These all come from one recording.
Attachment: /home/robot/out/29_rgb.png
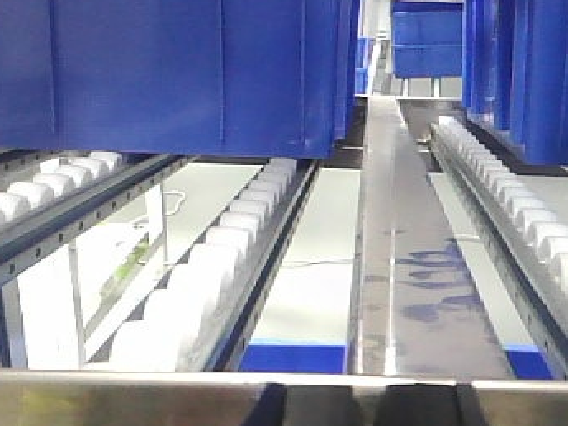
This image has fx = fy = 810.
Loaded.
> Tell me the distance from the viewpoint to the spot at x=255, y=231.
19.1 inches.
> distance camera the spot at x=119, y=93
26.7 inches.
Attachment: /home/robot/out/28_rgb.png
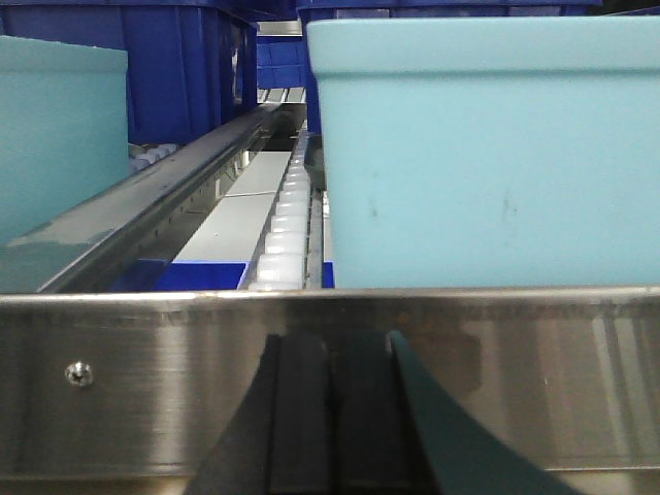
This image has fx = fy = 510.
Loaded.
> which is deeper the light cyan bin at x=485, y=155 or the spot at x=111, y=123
The spot at x=111, y=123.
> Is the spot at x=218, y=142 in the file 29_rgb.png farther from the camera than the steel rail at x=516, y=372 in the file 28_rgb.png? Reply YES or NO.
YES.
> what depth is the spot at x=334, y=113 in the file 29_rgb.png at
27.0 inches.
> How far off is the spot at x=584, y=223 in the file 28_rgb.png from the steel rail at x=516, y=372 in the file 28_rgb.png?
2.6 inches.
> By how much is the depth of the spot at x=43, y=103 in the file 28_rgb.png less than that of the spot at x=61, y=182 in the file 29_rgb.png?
13.1 inches.
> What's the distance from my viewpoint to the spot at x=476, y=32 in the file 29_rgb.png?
42.0 inches.
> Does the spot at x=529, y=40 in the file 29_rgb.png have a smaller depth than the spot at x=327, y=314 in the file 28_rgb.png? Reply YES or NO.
NO.
